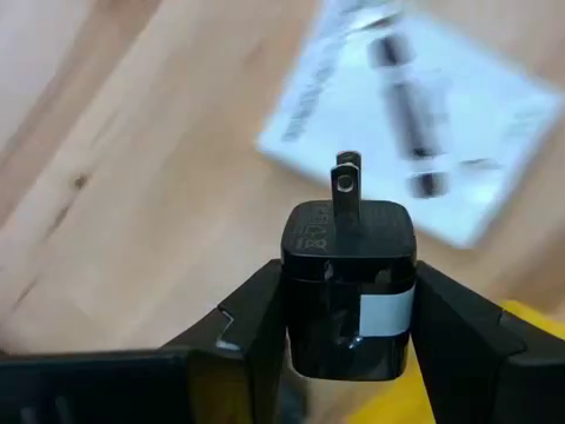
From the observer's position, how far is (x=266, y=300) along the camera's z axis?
79mm

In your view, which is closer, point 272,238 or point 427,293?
point 427,293

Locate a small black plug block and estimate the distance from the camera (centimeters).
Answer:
(349,283), 8.6 centimeters

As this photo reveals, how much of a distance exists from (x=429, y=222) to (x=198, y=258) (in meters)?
0.12

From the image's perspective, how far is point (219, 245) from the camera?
0.21 meters

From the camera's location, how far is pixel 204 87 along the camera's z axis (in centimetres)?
19.0

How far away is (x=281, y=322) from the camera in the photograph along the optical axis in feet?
0.28

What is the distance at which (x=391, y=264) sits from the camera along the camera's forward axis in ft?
0.27

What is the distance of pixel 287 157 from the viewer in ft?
0.59

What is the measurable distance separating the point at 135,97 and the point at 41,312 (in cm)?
13.7

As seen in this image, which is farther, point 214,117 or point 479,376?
point 214,117

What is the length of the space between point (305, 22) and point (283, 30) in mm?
11

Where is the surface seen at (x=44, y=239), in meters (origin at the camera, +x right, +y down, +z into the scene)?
(-0.128, 0.015, 0.219)

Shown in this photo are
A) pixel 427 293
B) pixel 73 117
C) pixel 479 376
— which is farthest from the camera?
pixel 73 117

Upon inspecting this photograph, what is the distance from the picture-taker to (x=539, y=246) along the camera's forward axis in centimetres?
19.7

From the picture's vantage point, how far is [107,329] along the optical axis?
23.2 centimetres

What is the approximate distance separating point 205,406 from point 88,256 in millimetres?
200

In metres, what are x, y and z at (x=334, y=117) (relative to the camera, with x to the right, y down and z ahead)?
(0.024, -0.043, 0.172)

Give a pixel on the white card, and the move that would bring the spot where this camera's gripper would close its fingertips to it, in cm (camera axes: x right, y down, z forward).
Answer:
[413,106], offset (3.8, -6.8, 6.0)
